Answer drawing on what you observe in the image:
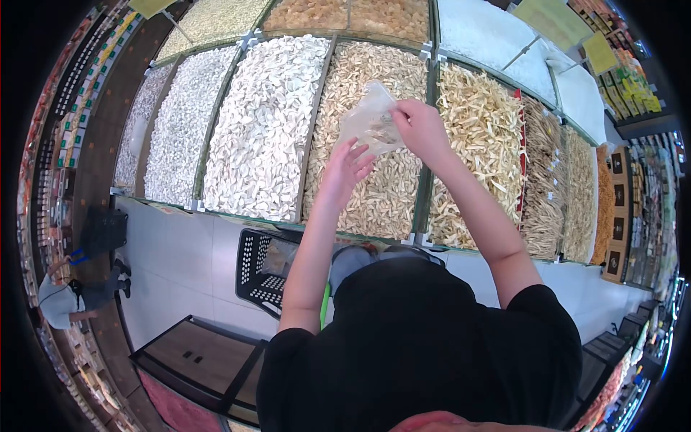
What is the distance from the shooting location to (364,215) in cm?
66.0

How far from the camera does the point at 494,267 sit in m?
0.359

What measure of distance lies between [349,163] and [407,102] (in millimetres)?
203

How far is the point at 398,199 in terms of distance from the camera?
67.1 cm

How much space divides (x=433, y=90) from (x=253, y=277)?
1.275 metres

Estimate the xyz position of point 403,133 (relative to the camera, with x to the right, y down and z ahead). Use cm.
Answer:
(8.1, -15.4, 34.6)

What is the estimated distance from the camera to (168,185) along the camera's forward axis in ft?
2.058

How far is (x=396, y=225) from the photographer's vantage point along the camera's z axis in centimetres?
69.2

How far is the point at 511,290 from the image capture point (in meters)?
0.295

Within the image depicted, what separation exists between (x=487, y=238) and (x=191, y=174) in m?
0.921

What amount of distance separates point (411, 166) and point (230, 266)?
1462 millimetres

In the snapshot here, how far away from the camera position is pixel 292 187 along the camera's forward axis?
63.6 cm

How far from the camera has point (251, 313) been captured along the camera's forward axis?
1387 millimetres

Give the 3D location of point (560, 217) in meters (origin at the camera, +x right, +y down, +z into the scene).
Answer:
(0.928, -0.036, 0.682)

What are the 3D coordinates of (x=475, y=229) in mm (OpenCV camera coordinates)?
(213, 8, 354)

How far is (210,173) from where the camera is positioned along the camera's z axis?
2.047ft
